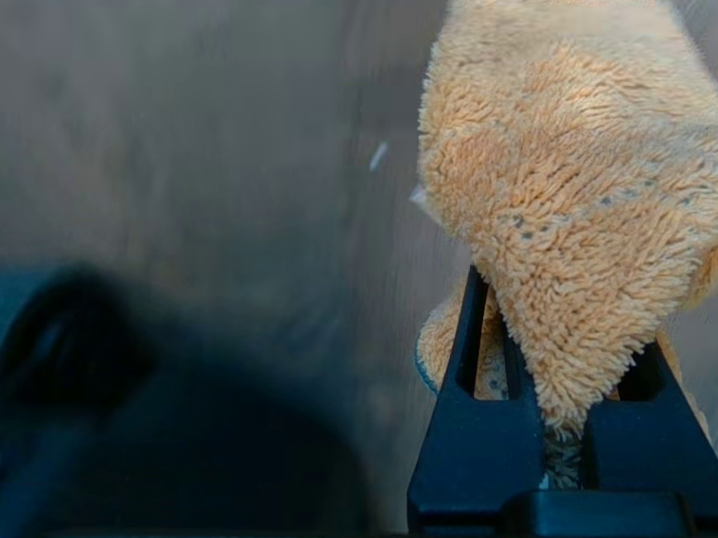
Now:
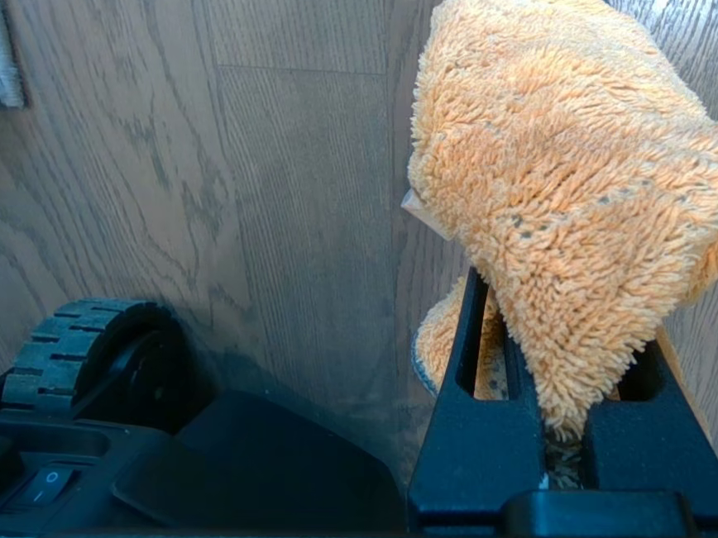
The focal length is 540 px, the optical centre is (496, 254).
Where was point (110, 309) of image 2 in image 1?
[27, 284]
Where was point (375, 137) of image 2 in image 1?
[323, 102]
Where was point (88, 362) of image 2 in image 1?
[9, 341]
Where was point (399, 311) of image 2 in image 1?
[350, 280]
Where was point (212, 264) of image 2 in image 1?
[143, 229]
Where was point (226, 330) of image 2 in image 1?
[164, 296]
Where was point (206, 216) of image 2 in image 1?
[133, 178]
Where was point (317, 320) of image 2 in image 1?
[263, 287]
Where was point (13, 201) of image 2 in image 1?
out of view
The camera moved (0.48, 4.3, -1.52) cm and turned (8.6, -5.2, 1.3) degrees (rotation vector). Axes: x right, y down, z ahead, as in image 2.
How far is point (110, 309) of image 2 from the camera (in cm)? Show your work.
Same point in image 1: (27, 284)
Lens distortion: small
With the camera's turn undone = (27, 284) rotated by (-8.6, 5.2, -1.3) degrees = (100, 371)
Parallax in y = 371 - 309 = 62 px
Pixels from centre = 371 - 254 = 117 px
Depth = (focal length * move down - pixels from centre * move ahead) / parallax = (540 * 4.3 - 117 * (-1.52)) / 62 = (2322 - (-177.84)) / 62 = 2499.84 / 62 = 40.3 cm
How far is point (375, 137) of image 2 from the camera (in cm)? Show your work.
Same point in image 1: (323, 102)
Lens distortion: small
With the camera's turn undone = (323, 102) rotated by (-8.6, 5.2, -1.3) degrees = (378, 192)
Parallax in y = 192 - 137 = 55 px
Pixels from centre = 192 - 254 = -62 px
Depth = (focal length * move down - pixels from centre * move ahead) / parallax = (540 * 4.3 - (-62) * (-1.52)) / 55 = (2322 - 94.24) / 55 = 2227.76 / 55 = 40.5 cm
